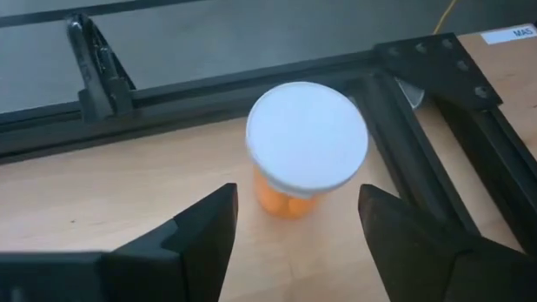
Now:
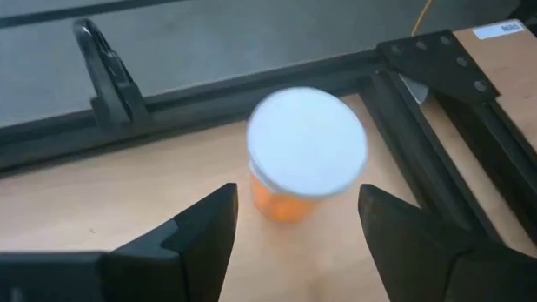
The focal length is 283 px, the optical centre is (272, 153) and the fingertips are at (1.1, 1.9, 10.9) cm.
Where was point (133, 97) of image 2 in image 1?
[119, 90]
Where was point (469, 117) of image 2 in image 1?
[468, 123]
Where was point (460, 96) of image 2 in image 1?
[460, 102]
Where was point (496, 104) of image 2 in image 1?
[498, 111]
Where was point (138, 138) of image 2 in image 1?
[128, 132]
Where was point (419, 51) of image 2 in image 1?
[417, 54]
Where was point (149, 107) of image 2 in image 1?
[139, 101]
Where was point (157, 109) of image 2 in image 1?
[145, 103]
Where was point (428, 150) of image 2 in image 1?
[419, 155]
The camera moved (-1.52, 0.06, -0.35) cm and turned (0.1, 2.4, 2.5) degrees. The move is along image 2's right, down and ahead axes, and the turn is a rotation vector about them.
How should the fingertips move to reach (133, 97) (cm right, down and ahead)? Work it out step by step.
In image 1: (119, 90)
Lens distortion: small
With the camera's turn undone = (119, 90) rotated by (-0.1, -2.4, -2.5) degrees = (101, 96)
Shift in x = 101 - 133 = -32 px
Pixels from centre = 101 - 272 = -171 px
Depth = (focal length · move right - pixels from centre · move ahead) / shift = (283 · (-1.52) - (-171) · (-0.35)) / (-32) = (-430.16 - 59.85) / (-32) = -490.01 / (-32) = 15.3 cm
Right of the camera = (x - centre x) · depth / focal length = (133 - 272) · 15.3 / 283 = -7.5 cm
Down from the camera = (y - centre y) · depth / focal length = (97 - 153) · 15.3 / 283 = -3.0 cm
From the fingertips = (right, down, depth) - fingertips = (-7.5, -3.0, 15.3) - (1.1, 1.9, 10.9) = (-8.6, -4.9, 4.4) cm
If I closed now, would that point be between the fingertips? no
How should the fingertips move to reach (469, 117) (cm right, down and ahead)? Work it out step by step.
In image 1: (468, 123)
Lens distortion: small
With the camera's turn undone = (468, 123) rotated by (-0.1, -2.4, -2.5) degrees = (449, 116)
Shift in x = 449 - 469 = -20 px
Pixels from centre = 449 - 272 = 177 px
Depth = (focal length · move right - pixels from centre · move ahead) / shift = (283 · (-1.52) - 177 · (-0.35)) / (-20) = (-430.16 - (-61.95)) / (-20) = -368.21 / (-20) = 18.4 cm
Right of the camera ≈ 13.0 cm
Down from the camera ≈ -2.4 cm
From the fingertips = (right, down, depth) - fingertips = (13.0, -2.4, 18.4) - (1.1, 1.9, 10.9) = (11.9, -4.3, 7.5) cm
If I closed now, would that point be between the fingertips? no
